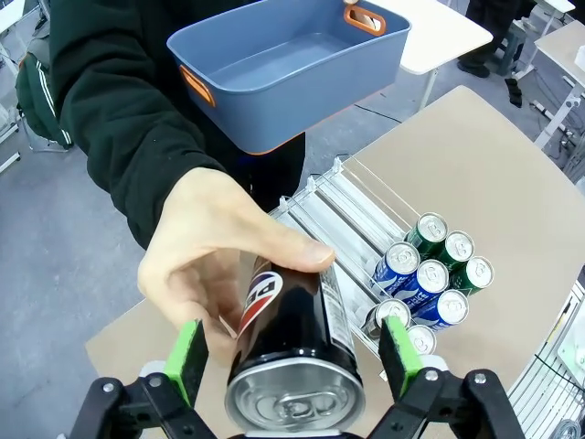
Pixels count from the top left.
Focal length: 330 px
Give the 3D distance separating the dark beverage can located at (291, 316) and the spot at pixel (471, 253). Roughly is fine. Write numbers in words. forty-four centimetres
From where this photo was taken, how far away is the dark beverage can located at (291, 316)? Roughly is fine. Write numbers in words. thirteen centimetres
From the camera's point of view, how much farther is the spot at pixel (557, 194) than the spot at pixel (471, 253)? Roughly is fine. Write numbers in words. twenty-one centimetres
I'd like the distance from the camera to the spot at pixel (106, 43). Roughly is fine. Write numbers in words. thirty-four centimetres
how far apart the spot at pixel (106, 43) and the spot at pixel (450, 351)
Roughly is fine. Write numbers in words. seventy-four centimetres
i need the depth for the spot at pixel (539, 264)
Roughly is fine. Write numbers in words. fifty-nine centimetres
